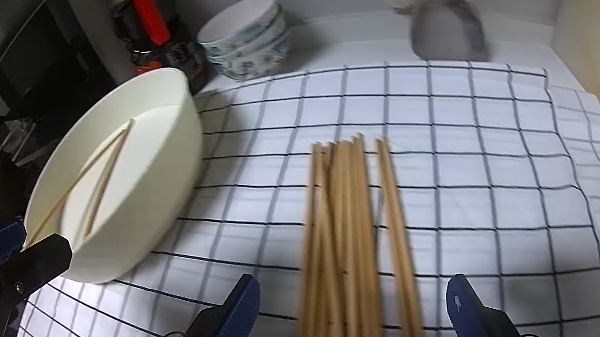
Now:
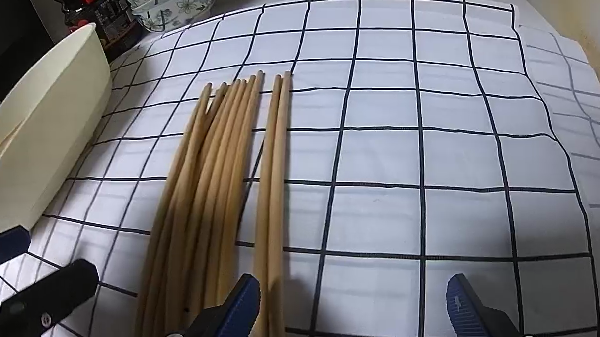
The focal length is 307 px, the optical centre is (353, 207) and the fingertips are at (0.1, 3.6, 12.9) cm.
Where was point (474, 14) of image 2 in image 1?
[517, 80]
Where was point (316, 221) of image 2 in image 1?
[431, 255]
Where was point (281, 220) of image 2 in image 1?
[409, 256]
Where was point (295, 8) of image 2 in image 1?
[375, 72]
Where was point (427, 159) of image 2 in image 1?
[497, 210]
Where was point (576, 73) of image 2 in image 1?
[594, 126]
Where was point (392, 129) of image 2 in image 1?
[471, 188]
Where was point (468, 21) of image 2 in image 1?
[513, 87]
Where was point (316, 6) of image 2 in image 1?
[393, 72]
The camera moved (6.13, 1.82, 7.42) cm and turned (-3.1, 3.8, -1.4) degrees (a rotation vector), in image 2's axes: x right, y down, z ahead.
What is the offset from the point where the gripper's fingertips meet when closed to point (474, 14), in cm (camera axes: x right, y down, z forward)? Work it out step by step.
Match in image 1: (517, 80)
Lens distortion: too large to triangulate
Estimated depth ≈ 21.7 cm
Right of the camera ≈ 10.8 cm
Down from the camera ≈ -17.3 cm
From the fingertips = (right, down, depth) - fingertips = (10.8, -17.3, 21.7) - (0.1, 3.6, 12.9) = (10.7, -20.9, 8.8) cm
Between the fingers? no
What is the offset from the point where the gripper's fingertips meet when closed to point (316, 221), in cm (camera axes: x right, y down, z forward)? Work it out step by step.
Match in image 1: (431, 255)
Lens distortion: small
Corrected for the turn = (431, 255) rotated by (3.1, -3.8, 1.4) degrees = (408, 239)
Disparity in x = 408 - 316 = 92 px
Pixels from centre = 408 - 353 = 55 px
Depth = (focal length * move right - pixels from centre * move ahead) / disparity = (307 * 6.13 - 55 * 7.42) / 92 = (1881.91 - 408.1) / 92 = 1473.81 / 92 = 16.0 cm
Right of the camera = (x - centre x) * depth / focal length = (316 - 353) * 16.0 / 307 = -1.9 cm
Down from the camera = (y - centre y) * depth / focal length = (221 - 207) * 16.0 / 307 = 0.7 cm
From the fingertips = (right, down, depth) - fingertips = (-1.9, 0.7, 16.0) - (0.1, 3.6, 12.9) = (-2.0, -2.9, 3.1) cm
Between the fingers? no
